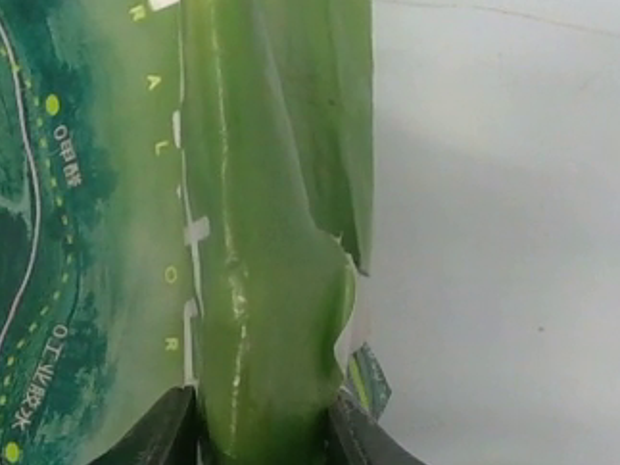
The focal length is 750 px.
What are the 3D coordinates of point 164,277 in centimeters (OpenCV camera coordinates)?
(-3.0, 1.0, 15.5)

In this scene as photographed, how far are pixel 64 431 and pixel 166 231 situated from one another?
52 mm

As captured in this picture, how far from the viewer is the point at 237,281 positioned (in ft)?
0.385

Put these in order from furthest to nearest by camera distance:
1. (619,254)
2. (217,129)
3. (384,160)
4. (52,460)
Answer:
(619,254) → (384,160) → (52,460) → (217,129)

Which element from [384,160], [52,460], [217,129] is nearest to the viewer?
[217,129]

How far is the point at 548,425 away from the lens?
0.353 meters

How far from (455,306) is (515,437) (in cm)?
6.7

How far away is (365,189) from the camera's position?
0.178 metres

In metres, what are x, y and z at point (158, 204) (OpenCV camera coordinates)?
(-0.032, -0.006, 0.158)

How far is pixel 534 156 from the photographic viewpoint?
0.381 metres

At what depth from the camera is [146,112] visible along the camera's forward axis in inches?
6.28

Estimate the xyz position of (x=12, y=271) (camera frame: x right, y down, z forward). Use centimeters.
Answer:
(-7.4, 1.0, 18.3)

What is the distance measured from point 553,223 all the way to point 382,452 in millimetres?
294

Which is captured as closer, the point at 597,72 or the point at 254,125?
the point at 254,125

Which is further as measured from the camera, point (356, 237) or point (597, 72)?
point (597, 72)

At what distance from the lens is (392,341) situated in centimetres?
33.5

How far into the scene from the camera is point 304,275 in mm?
127

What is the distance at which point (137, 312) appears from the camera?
15.8 centimetres

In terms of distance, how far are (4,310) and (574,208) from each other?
0.291m

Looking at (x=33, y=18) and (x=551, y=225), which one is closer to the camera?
(x=33, y=18)

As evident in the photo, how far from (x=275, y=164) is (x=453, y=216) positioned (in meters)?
0.244

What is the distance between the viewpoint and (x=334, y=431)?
0.382 ft

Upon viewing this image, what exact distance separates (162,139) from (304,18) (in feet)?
0.128
